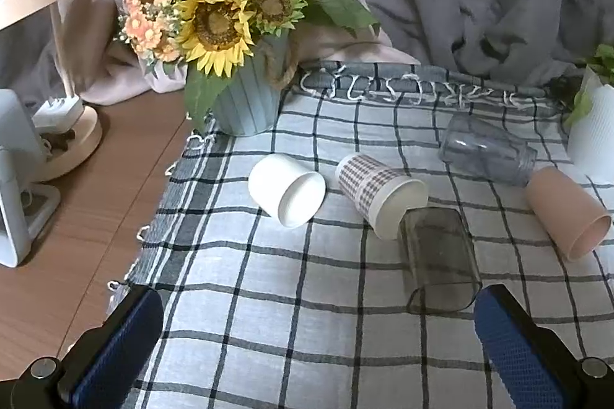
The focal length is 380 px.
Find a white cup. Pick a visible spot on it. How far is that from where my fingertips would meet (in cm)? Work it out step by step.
Where the fingertips would meet: at (318, 278), depth ≈ 13.1 cm
White cup: at (287, 188), depth ≈ 37.2 cm
Forward = object depth − fingertip depth = 37.2 − 13.1 = 24.1 cm
Right of the fingertips ≈ -3.0 cm
Down from the fingertips ≈ -2.6 cm
Total distance = √(forward² + right² + down²) = √(24.1² + (-3.0)² + (-2.6)²) = 24.4 cm
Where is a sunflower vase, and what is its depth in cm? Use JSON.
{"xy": [249, 94], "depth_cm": 48.0}
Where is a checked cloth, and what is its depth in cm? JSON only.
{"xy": [298, 379], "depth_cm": 28.5}
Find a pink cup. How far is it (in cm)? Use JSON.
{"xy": [568, 212], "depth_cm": 34.7}
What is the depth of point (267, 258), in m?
0.38
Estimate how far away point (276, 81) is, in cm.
47.6
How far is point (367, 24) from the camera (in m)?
0.50
